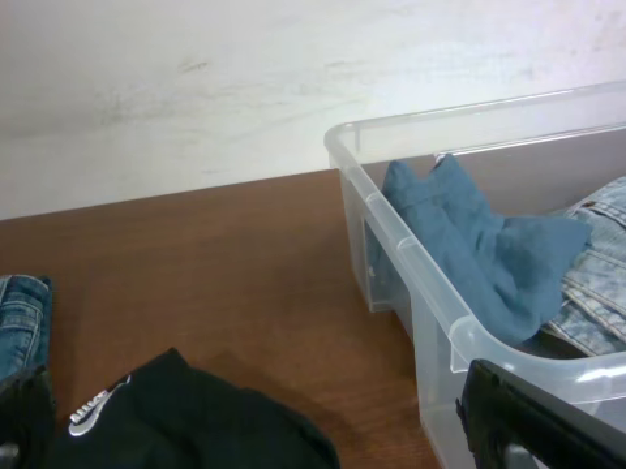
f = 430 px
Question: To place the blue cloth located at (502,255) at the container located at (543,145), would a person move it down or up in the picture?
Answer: Up

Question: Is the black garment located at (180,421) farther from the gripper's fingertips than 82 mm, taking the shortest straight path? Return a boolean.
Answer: True

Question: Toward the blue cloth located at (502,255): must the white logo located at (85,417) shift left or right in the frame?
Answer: Right

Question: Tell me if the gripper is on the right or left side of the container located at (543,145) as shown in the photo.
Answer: Left

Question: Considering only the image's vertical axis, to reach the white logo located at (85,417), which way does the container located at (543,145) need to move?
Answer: Down

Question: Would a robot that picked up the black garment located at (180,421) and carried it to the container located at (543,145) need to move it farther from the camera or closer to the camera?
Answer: Farther

